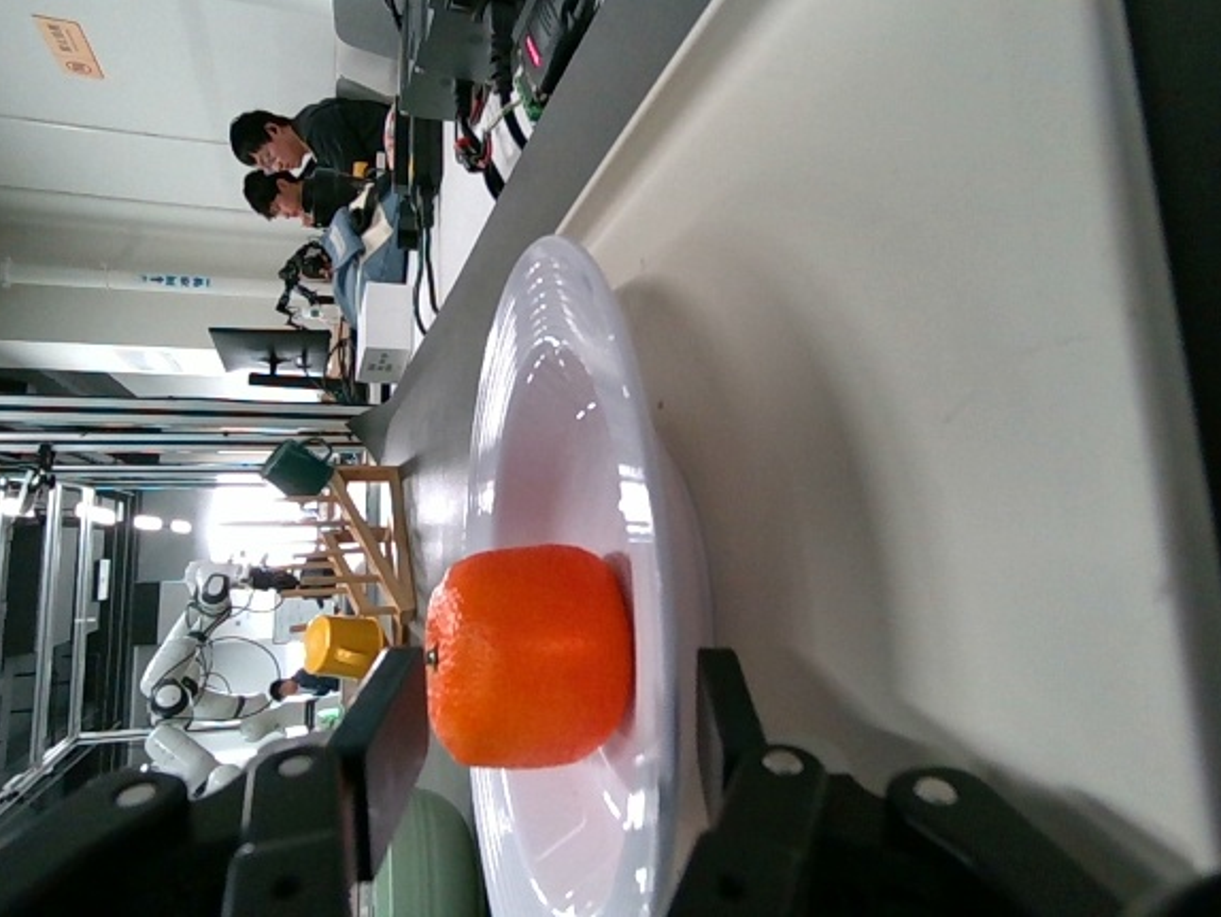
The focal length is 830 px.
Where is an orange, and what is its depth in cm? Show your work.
Position in the image: (530, 656)
Edge pixels: (529, 547), (529, 769)
Apparent span = 769 − 547 = 222 px
True span ≈ 6.3 cm
Depth = focal length × true span ÷ apparent span = 830 × 6.3 ÷ 222 = 23.6 cm
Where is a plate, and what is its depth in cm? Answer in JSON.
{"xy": [571, 388], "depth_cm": 27.8}
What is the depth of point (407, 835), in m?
0.469
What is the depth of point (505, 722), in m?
0.227
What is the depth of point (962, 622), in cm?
12.3
